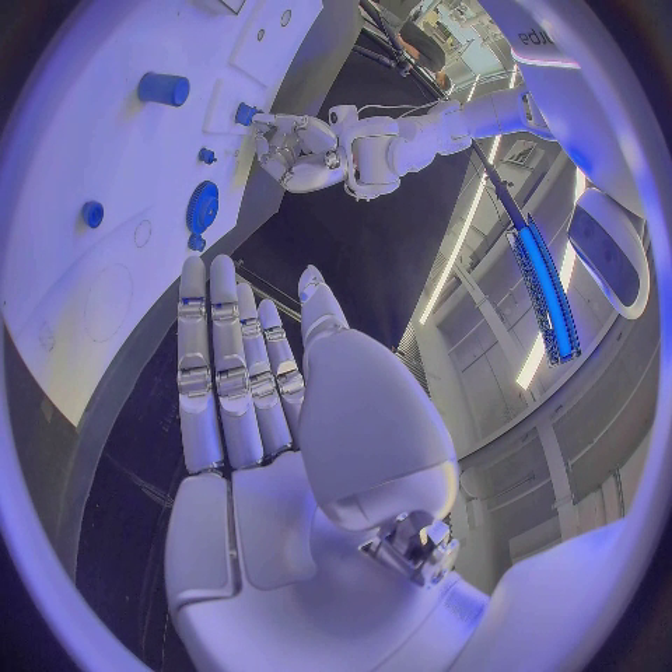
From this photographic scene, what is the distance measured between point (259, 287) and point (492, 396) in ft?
9.73

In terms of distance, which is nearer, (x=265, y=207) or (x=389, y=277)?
(x=265, y=207)

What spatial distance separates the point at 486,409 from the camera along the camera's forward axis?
6.614 ft

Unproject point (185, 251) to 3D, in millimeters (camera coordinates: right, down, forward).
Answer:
(-209, -97, 216)

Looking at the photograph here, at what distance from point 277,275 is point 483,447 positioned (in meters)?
2.13

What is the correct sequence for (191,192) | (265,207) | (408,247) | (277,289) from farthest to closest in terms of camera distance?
(408,247) > (277,289) > (265,207) > (191,192)

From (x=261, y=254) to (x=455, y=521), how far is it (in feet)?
6.86

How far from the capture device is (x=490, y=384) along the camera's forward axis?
2.08 meters

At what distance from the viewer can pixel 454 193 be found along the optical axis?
114.2 centimetres

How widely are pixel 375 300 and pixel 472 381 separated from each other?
2.21 meters

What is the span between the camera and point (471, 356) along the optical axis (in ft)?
7.94

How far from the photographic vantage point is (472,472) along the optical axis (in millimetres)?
1369

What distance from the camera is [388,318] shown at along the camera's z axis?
138.1 cm

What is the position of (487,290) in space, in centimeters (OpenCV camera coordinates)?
(246.0, -56.0, 231.4)

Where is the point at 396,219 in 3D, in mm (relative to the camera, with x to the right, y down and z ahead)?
(439, -613, 1112)

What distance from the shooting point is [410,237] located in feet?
3.87

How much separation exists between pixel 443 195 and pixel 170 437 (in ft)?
6.40

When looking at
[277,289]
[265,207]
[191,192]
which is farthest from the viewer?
[277,289]

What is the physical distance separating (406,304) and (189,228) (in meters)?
1.42

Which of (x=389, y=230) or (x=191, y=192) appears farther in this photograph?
(x=389, y=230)

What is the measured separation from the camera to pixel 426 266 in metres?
1.29

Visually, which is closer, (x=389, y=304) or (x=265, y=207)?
(x=265, y=207)

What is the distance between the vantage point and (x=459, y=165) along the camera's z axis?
1.06 meters
